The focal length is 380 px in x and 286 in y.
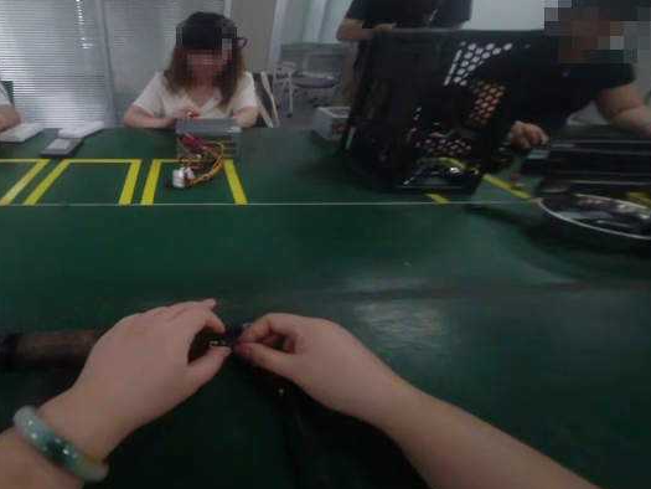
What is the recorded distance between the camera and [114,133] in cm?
103.1

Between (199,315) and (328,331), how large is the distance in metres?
0.107

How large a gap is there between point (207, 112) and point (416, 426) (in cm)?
127.3

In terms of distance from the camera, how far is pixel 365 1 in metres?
1.713

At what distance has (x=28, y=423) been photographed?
215mm

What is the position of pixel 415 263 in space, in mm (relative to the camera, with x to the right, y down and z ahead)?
(111, 29, 613)

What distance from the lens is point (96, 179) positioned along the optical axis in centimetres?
66.5

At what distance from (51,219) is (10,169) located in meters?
0.314

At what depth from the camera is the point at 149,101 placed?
45.09 inches

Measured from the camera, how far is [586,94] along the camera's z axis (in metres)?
1.582

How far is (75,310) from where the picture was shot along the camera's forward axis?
15.14 inches

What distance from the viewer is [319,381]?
33.5 cm

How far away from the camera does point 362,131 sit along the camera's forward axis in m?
0.892

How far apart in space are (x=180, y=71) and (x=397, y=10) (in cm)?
116.2

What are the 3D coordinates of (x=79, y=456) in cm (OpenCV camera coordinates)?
(-14.6, 17.4, 22.1)

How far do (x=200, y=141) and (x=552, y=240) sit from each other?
624 millimetres

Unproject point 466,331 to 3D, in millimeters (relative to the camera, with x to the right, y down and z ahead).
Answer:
(143, 124, 537)
